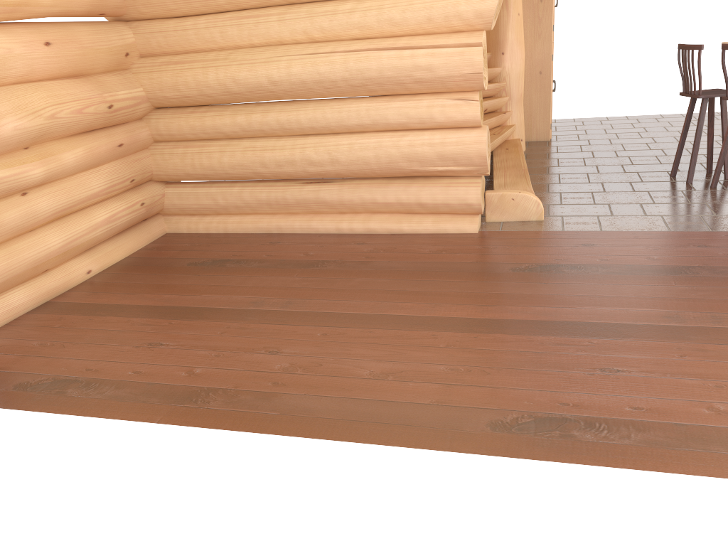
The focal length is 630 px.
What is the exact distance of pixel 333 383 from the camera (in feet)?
10.9

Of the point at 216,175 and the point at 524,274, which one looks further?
the point at 216,175

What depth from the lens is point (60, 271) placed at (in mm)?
4923

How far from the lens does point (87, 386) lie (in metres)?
3.51

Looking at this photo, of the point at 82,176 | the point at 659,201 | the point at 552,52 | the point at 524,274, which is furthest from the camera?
the point at 552,52

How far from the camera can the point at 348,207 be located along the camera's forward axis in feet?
18.8

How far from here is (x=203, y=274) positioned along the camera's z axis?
503 centimetres

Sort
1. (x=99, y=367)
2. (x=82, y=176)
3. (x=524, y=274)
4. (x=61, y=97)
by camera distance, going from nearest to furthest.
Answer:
(x=99, y=367), (x=524, y=274), (x=61, y=97), (x=82, y=176)

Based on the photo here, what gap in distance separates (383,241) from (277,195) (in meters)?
1.14

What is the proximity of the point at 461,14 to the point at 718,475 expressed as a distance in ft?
12.4

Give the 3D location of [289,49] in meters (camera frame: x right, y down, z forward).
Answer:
(-0.63, -1.90, 5.35)

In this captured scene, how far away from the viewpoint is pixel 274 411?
312 centimetres

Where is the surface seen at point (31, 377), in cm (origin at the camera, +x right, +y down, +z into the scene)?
(-193, 61, 367)

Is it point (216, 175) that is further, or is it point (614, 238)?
point (216, 175)

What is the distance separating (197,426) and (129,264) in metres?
2.80

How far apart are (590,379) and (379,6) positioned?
3473 mm

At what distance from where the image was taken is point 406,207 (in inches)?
219

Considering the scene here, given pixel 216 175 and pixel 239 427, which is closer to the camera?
pixel 239 427

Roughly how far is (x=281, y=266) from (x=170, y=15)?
2.59 meters

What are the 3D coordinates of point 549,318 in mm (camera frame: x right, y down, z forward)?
(1123, 277, 3808)

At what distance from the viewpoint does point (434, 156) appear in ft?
17.3

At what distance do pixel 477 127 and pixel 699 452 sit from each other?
10.8ft

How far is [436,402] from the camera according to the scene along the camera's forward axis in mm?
3080
